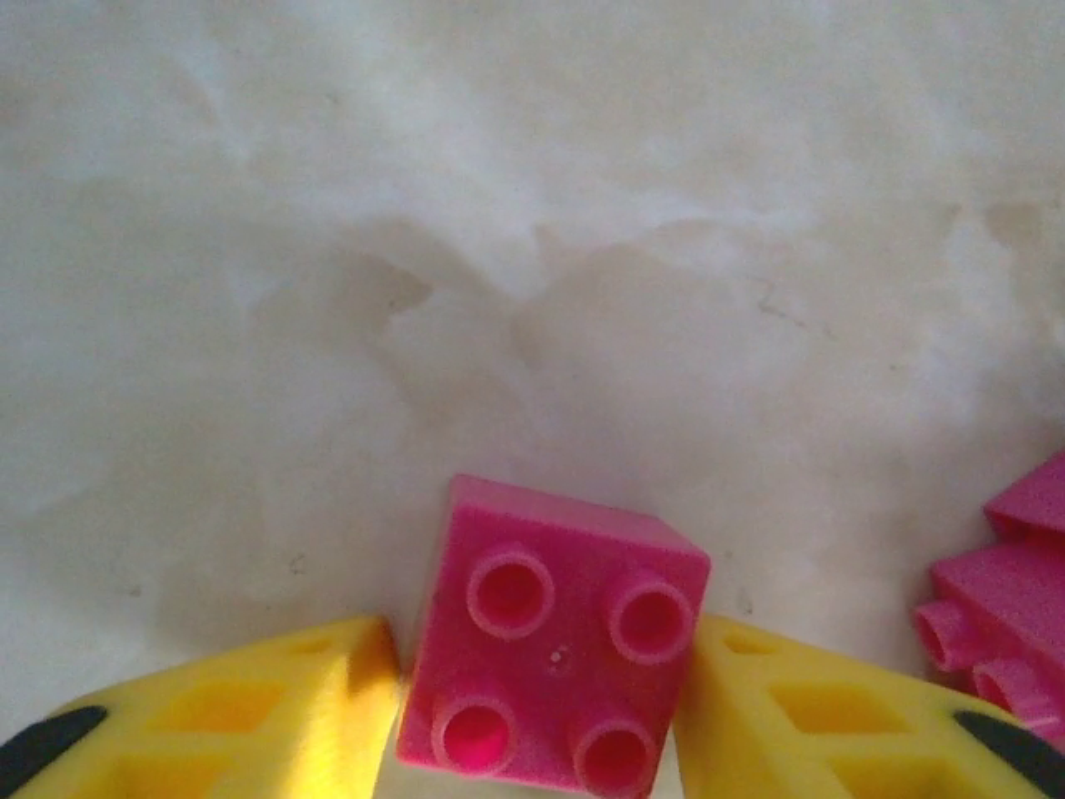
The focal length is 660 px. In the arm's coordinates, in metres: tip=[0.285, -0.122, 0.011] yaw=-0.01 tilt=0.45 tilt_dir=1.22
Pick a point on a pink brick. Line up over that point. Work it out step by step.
Pink brick: pixel (553, 661)
Going straight down, the gripper lands at: (527, 644)
Error right in the image: about 0.000 m
Error up in the image: about 0.005 m (measured parallel to the ground, though from here the point appears below the landing spot)
Image right, in the arm's axes = (cos(yaw), sin(yaw)) = (cos(-0.01), sin(-0.01)) = (1.000, -0.010)
Image up, in the arm's axes = (-sin(yaw), cos(yaw)) = (0.010, 1.000)
Move = error right * image right + error up * image up = 0.000 * (1.000, -0.010) + 0.005 * (0.010, 1.000) = (0.000, 0.005) m
Goal = tip + move = (0.285, -0.122) + (0.000, 0.005) = (0.285, -0.117) m
Distance to move = sqrt(0.000^2 + 0.005^2) = 0.005 m
Lined up before the move (within 0.02 m)? 0.005 < 0.02, so yes
